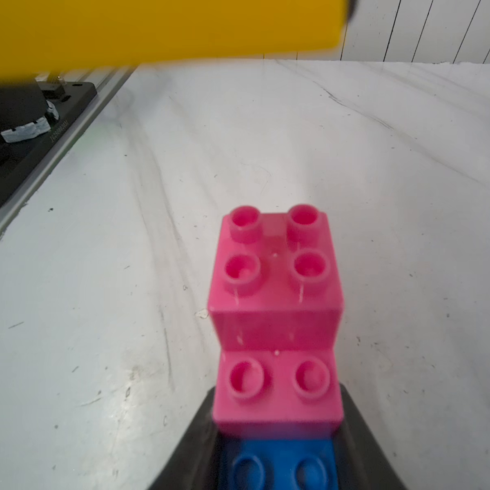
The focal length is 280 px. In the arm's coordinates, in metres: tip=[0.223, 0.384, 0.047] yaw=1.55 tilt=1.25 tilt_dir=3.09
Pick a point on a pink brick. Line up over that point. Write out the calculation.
Pink brick: pixel (277, 399)
Going straight down, the gripper lands at: (276, 401)
Error right in the picture ≈ -0.003 m
Error up in the picture ≈ -0.008 m
Picture right, in the arm's axes = (cos(yaw), sin(yaw)) = (cos(1.55), sin(1.55)) = (0.021, 1.000)
Picture up, in the arm's axes = (-sin(yaw), cos(yaw)) = (-1.000, 0.021)
Move = error right × picture right + error up × picture up = -0.003 × (0.021, 1.000) + (-0.008) × (-1.000, 0.021) = (0.008, -0.003) m
Goal = tip + move = (0.223, 0.384) + (0.008, -0.003) = (0.231, 0.381) m
Length of the move = √(0.008² + (-0.003)²) = 0.009 m
Lined up before the move (within 0.02 m)? 0.009 < 0.02, so yes
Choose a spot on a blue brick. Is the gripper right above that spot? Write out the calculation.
Blue brick: pixel (260, 465)
Going straight down, the gripper lands at: (276, 401)
Error right in the picture ≈ -0.006 m
Error up in the picture ≈ -0.019 m
Picture right, in the arm's axes = (cos(yaw), sin(yaw)) = (cos(1.55), sin(1.55)) = (0.021, 1.000)
Picture up, in the arm's axes = (-sin(yaw), cos(yaw)) = (-1.000, 0.021)
Move = error right × picture right + error up × picture up = -0.006 × (0.021, 1.000) + (-0.019) × (-1.000, 0.021) = (0.019, -0.006) m
Goal = tip + move = (0.223, 0.384) + (0.019, -0.006) = (0.242, 0.378) m
Length of the move = √(0.019² + (-0.006)²) = 0.01992 m
Lined up (within 0.02 m)? 0.01992 < 0.02, so yes
